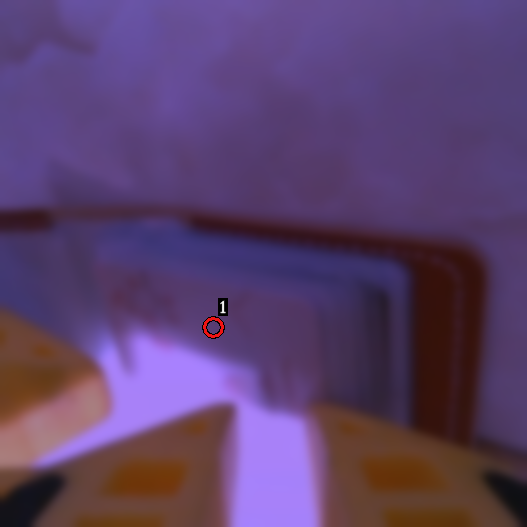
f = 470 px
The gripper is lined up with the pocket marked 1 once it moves one centimetre to the left and two centimetres up.
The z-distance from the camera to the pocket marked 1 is nine centimetres.
